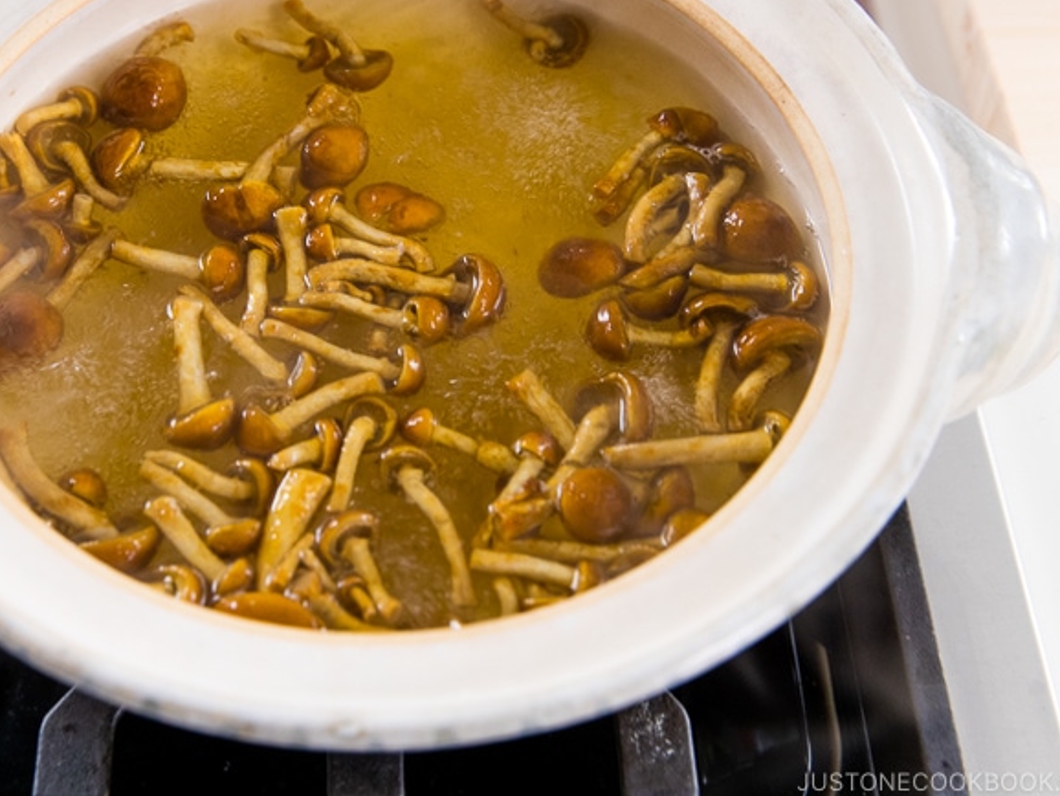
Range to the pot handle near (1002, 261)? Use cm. 38.5
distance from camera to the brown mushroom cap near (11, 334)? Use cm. 43.1
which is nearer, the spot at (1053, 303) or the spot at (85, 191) spot at (1053, 303)
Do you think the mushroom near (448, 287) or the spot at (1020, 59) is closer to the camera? mushroom near (448, 287)
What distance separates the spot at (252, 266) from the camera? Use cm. 44.9
